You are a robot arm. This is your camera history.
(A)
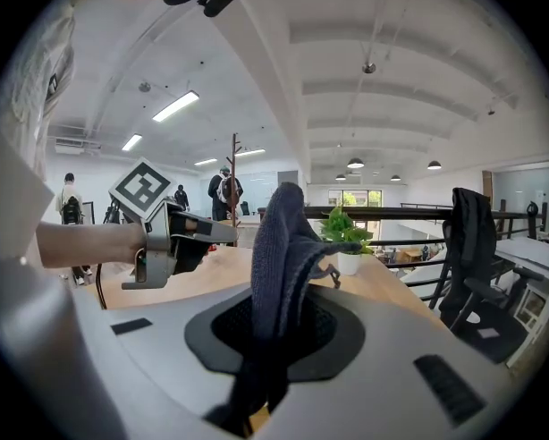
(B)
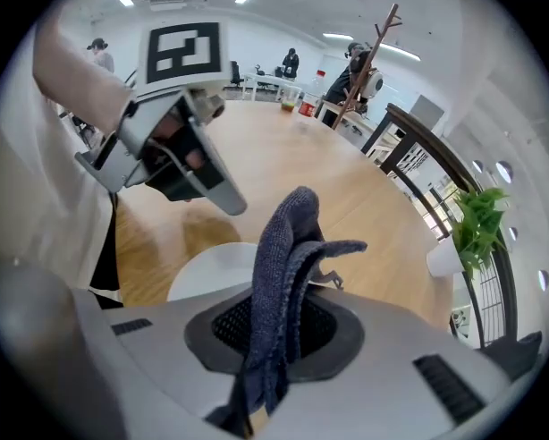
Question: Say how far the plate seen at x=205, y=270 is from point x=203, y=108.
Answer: Roughly 15 cm.

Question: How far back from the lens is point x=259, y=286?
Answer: Depth: 7 cm.

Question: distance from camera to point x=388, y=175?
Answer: Its depth is about 54 cm.

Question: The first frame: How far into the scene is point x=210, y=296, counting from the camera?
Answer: Depth: 7 cm.

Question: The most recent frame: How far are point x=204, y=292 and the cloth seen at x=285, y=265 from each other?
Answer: Around 11 cm, point to point.

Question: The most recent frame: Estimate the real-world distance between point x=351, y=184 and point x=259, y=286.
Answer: Around 35 cm.

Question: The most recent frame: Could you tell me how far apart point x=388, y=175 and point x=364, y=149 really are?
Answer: About 19 cm apart.

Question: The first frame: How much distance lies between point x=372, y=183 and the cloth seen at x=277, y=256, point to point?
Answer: Close to 717 cm.

